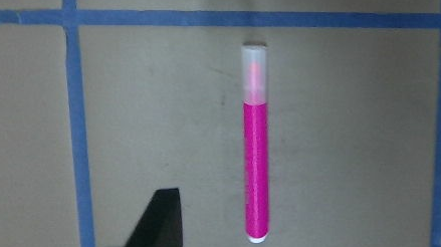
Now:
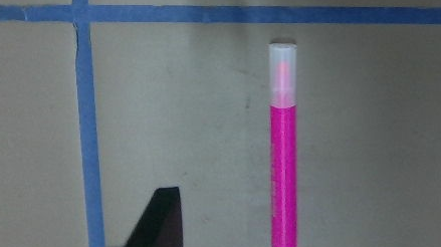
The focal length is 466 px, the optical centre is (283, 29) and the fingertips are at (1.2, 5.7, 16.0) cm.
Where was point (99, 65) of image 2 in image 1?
[87, 65]
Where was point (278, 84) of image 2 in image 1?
[250, 83]
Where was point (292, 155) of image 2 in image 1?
[264, 148]
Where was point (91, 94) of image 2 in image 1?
[80, 92]
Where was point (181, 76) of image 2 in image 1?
[162, 76]
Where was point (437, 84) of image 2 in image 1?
[396, 83]
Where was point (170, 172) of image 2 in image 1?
[153, 163]
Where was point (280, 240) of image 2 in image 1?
[254, 225]
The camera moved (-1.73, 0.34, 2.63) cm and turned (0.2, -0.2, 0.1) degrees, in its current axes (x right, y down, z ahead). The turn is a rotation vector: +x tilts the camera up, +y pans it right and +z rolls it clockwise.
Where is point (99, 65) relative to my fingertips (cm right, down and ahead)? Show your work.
In image 1: (87, 65)
Lens distortion: small, but there's too little parallax to triangulate reliably
Depth ~ 27.3 cm
Right of the camera = (x - centre x) * depth / focal length = (99 - 283) * 27.3 / 466 = -10.8 cm
Down from the camera = (y - centre y) * depth / focal length = (65 - 29) * 27.3 / 466 = 2.1 cm
From the fingertips = (right, down, depth) - fingertips = (-10.8, 2.1, 27.3) - (1.2, 5.7, 16.0) = (-12.0, -3.6, 11.3) cm
Would the fingertips close on that exact spot? no
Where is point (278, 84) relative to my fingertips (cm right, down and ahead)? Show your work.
In image 1: (250, 83)
Lens distortion: small
Corrected for the turn = (250, 83) rotated by (-0.2, 0.2, -0.1) degrees = (252, 85)
Parallax in x = 252 - 278 = -26 px
Pixels from centre = 252 - 283 = -31 px
Depth = (focal length * move right - pixels from centre * move ahead) / parallax = (466 * (-1.73) - (-31) * 2.63) / (-26) = (-806.18 - (-81.53)) / (-26) = -724.65 / (-26) = 27.9 cm
Right of the camera = (x - centre x) * depth / focal length = (278 - 283) * 27.9 / 466 = -0.3 cm
Down from the camera = (y - centre y) * depth / focal length = (84 - 29) * 27.9 / 466 = 3.3 cm
From the fingertips = (right, down, depth) - fingertips = (-0.3, 3.3, 27.9) - (1.2, 5.7, 16.0) = (-1.5, -2.4, 11.9) cm
Would the fingertips close on that exact spot? no
